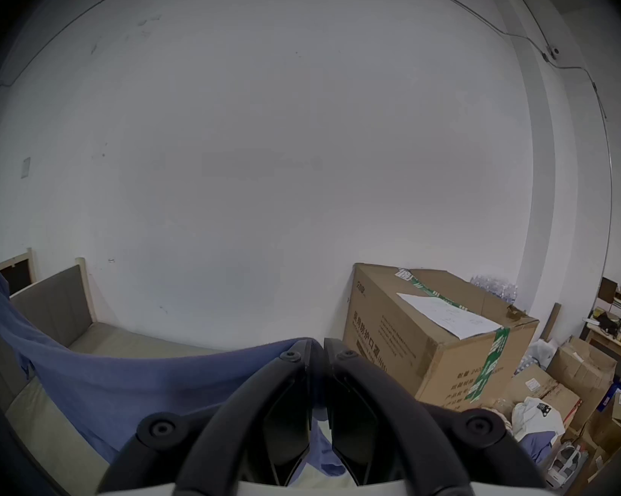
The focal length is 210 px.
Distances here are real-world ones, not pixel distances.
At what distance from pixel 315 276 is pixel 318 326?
264 mm

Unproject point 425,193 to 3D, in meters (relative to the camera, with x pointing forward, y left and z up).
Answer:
(0.900, -0.539, 0.262)

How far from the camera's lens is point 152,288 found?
2.889ft

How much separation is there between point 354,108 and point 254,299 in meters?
0.964

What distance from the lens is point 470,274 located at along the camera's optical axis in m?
1.027

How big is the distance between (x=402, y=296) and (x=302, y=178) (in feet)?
1.921

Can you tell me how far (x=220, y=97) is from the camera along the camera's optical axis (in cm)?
73.5

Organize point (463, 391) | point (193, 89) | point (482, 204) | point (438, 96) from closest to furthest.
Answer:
point (463, 391), point (193, 89), point (438, 96), point (482, 204)

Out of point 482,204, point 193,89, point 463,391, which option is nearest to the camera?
point 463,391

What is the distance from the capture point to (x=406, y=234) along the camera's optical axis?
0.939 metres

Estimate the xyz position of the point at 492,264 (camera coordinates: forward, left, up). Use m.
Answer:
(1.033, -1.144, -0.102)

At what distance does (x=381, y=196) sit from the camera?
35.02 inches

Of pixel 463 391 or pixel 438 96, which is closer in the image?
pixel 463 391

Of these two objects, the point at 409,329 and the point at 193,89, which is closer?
the point at 409,329

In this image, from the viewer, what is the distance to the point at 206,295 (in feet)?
3.003

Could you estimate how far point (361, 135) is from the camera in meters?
0.823

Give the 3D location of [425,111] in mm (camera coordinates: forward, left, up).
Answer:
(811, -554, 672)

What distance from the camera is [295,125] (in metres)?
0.794

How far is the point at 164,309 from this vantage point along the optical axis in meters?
0.908

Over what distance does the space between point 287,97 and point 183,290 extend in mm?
983

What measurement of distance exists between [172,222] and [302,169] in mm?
616

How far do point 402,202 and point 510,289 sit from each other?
1147 mm
